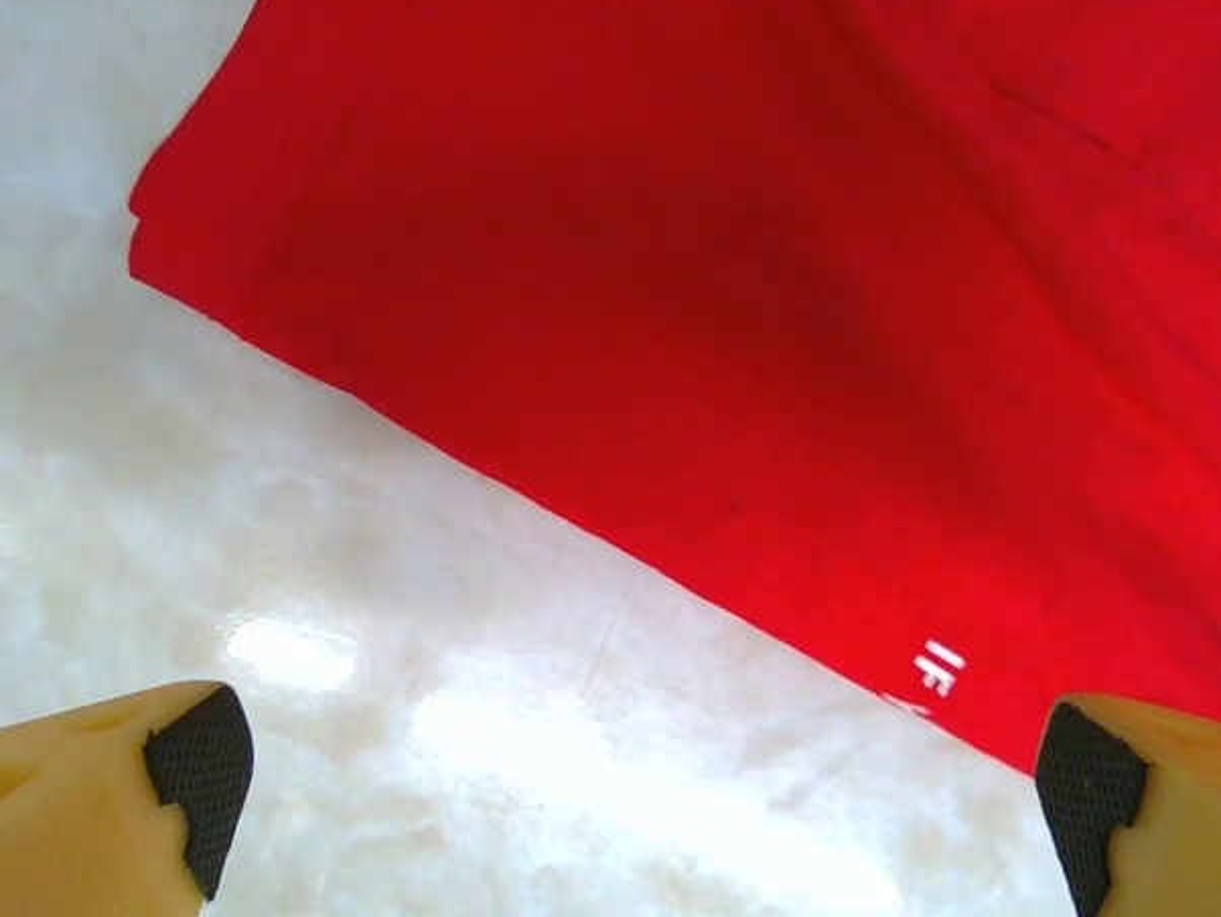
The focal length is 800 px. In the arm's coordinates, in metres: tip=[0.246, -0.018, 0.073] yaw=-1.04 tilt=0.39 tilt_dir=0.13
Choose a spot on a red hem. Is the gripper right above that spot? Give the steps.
Red hem: pixel (771, 248)
Going straight down, the gripper lands at: (592, 583)
Error right in the image ≈ 0.032 m
Error up in the image ≈ 0.063 m
Image right, in the arm's axes = (cos(yaw), sin(yaw)) = (cos(-1.04), sin(-1.04)) = (0.506, -0.862)
Image up, in the arm's axes = (-sin(yaw), cos(yaw)) = (0.862, 0.506)
Move = error right * image right + error up * image up = 0.032 * (0.506, -0.862) + 0.063 * (0.862, 0.506) = (0.070, 0.004) m
New position = tip + move = (0.246, -0.018) + (0.070, 0.004) = (0.316, -0.014) m
Length of the move = sqrt(0.070^2 + 0.004^2) = 0.070 m
Lined up (within 0.02 m)? 0.070 >= 0.02, so no
